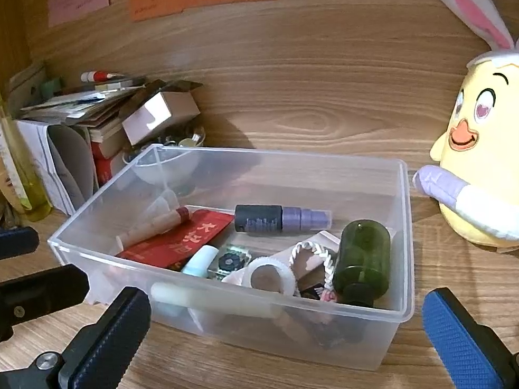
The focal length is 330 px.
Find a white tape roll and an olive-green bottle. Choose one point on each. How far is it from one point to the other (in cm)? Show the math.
White tape roll: pixel (271, 275), depth ≈ 23.2 cm
Olive-green bottle: pixel (362, 270), depth ≈ 21.9 cm
Offset across the image ≈ 6.4 cm
Depth offset = 23.2 - 21.9 = 1.3 cm
Straight-line distance = √(offset across the image² + depth offset²) = √(6.4² + 1.3²) = 6.5 cm
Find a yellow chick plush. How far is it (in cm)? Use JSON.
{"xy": [508, 156], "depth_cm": 20.0}
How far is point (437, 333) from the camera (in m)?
0.088
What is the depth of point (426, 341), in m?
0.205
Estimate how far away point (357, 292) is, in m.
0.215
